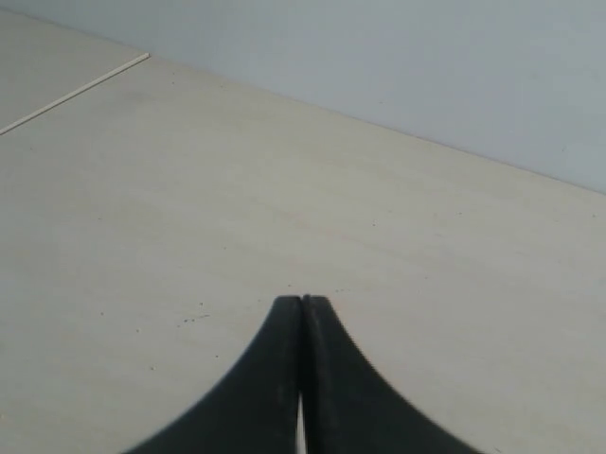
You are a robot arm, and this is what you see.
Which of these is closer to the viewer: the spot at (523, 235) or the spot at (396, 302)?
spot at (396, 302)
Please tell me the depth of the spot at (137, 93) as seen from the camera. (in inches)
23.7
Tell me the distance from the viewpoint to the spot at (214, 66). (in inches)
27.7
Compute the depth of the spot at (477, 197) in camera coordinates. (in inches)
22.6
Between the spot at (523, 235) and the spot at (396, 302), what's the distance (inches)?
8.6
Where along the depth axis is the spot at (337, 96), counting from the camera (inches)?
26.8
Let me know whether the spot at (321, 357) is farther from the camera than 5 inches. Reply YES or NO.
NO
